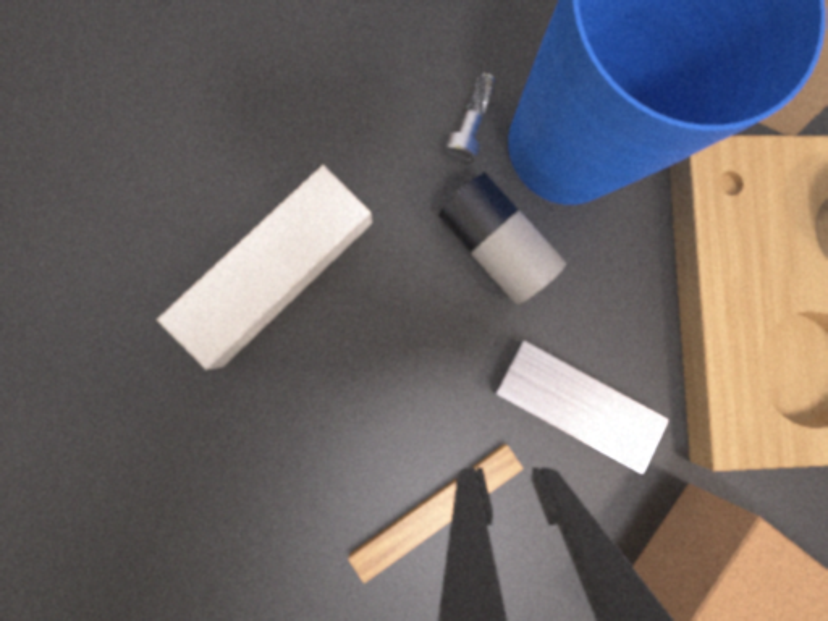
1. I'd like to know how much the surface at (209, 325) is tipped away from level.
0°
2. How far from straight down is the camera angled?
5°
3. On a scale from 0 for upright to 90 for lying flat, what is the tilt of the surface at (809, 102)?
38°
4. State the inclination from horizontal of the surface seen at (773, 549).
0°
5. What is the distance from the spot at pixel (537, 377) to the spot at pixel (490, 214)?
7.0 cm
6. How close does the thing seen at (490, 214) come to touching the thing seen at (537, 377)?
1.6 cm
